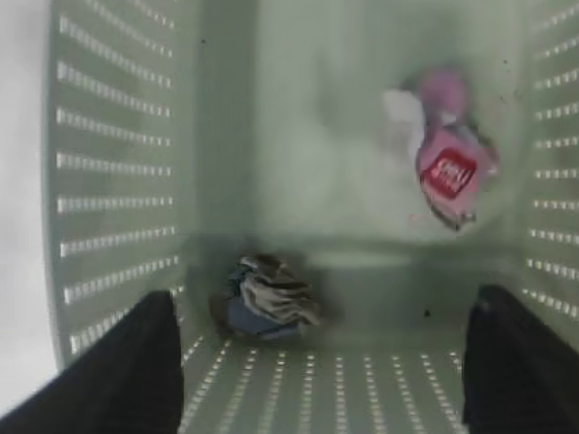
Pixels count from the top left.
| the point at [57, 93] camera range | 7 in |
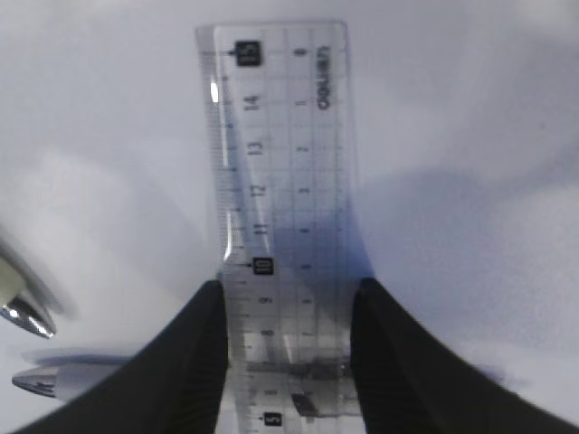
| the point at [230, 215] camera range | 4 in |
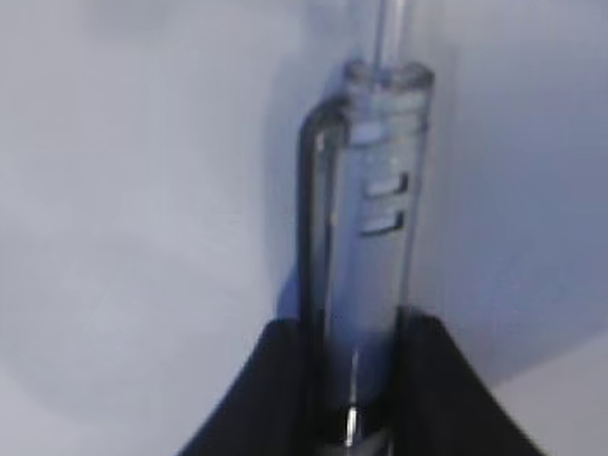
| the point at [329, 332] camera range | 4 in |
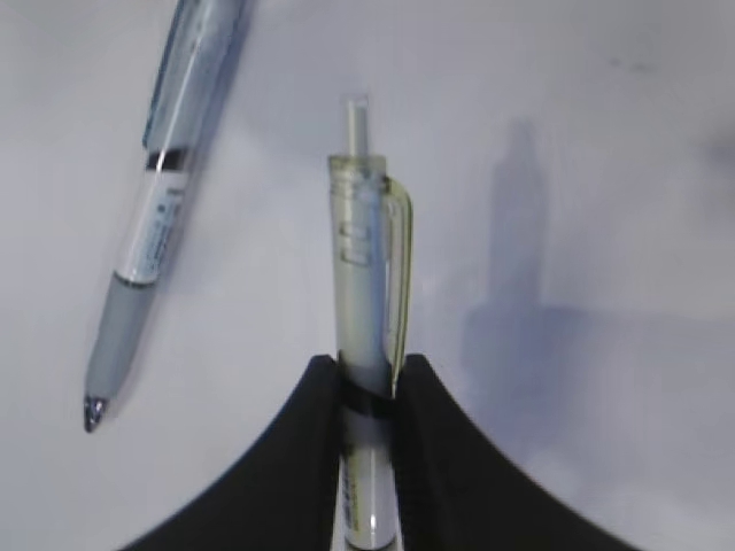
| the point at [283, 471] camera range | 3 in |
